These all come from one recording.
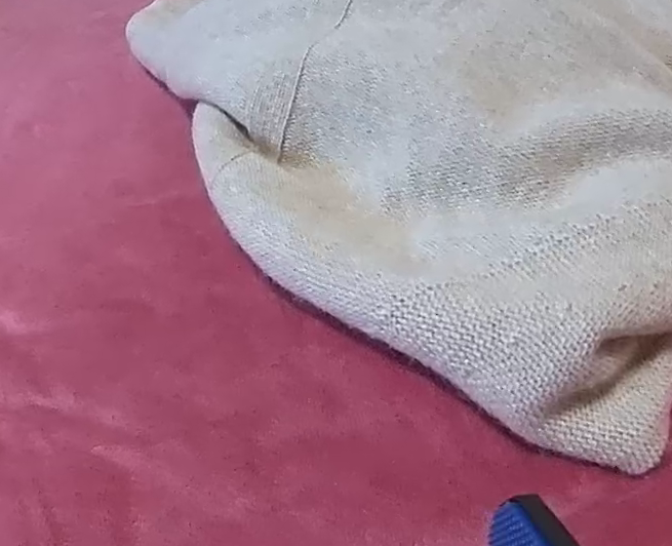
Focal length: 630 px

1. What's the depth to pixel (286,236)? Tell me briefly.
It's about 21.2 cm away.
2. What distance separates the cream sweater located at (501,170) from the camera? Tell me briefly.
I'd say 20.8 cm.
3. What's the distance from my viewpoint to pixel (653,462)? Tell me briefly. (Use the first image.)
It's 15.1 cm away.
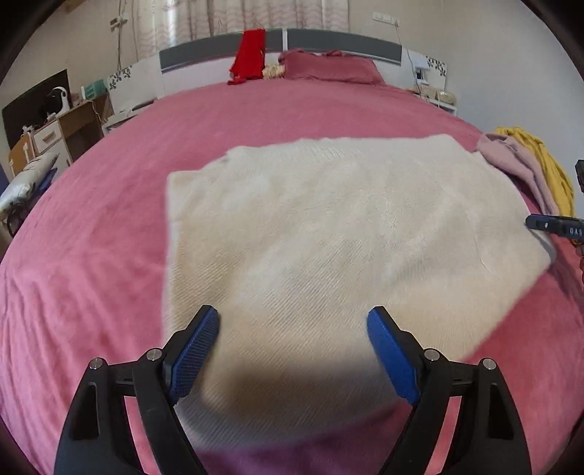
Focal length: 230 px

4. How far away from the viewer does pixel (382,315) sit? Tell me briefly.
Looks like 10.1 cm.
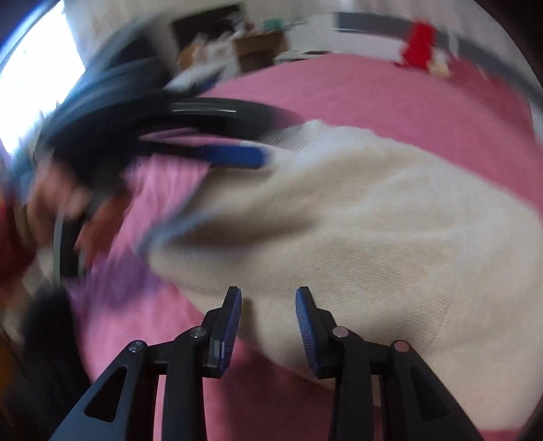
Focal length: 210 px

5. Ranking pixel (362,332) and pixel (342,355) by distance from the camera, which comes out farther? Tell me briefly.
It would be pixel (362,332).
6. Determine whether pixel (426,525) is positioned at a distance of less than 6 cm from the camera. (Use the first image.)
nope
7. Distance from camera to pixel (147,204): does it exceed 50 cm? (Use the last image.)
nope
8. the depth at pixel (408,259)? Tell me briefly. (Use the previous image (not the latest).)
13.7 cm from the camera.
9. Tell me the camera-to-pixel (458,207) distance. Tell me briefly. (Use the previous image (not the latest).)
It's roughly 16.7 cm from the lens.
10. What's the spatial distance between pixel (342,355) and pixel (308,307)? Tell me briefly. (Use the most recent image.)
Roughly 3.4 cm in a straight line.
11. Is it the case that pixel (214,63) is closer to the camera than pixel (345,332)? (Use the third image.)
nope
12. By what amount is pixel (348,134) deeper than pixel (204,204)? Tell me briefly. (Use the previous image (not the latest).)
Estimated 15.3 cm.
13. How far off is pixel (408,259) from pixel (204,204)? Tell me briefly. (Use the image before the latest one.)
About 16.9 cm apart.
